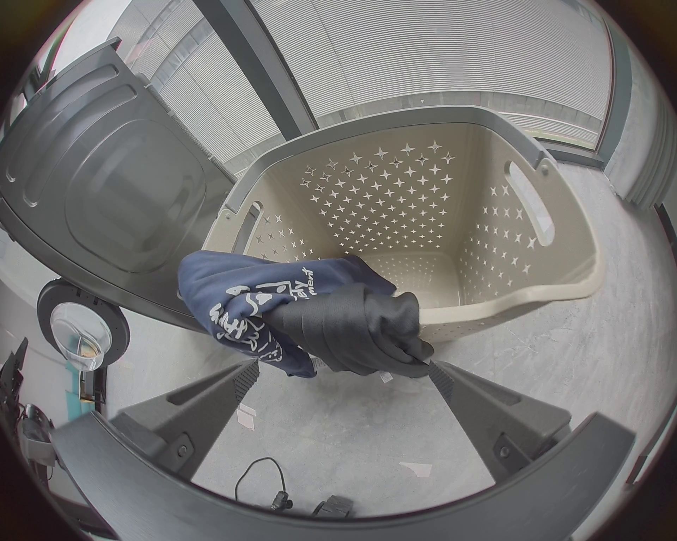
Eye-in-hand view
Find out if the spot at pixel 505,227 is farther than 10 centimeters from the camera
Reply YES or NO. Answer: YES
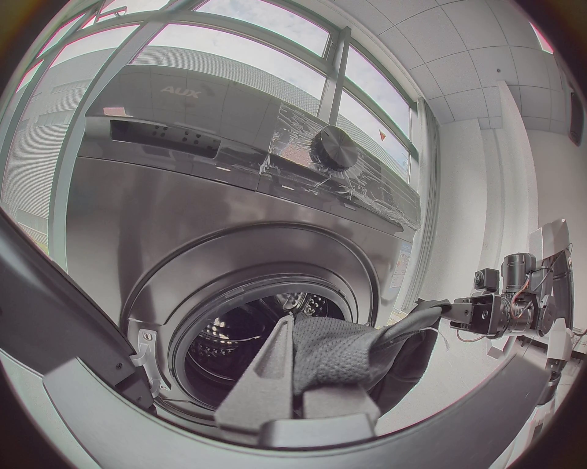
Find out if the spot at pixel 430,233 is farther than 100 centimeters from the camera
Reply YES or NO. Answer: YES
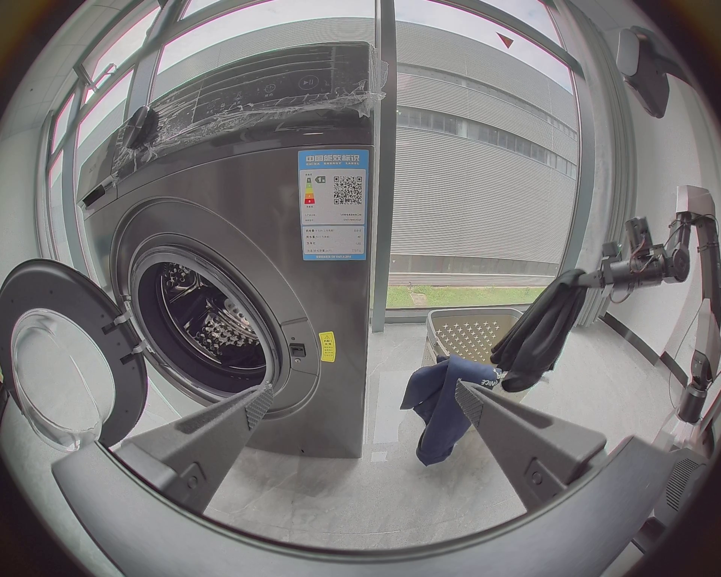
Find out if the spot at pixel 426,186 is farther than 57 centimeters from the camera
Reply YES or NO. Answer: YES
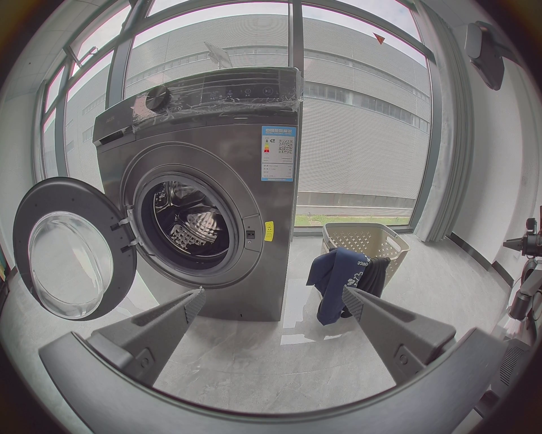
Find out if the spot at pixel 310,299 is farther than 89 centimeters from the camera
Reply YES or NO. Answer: NO
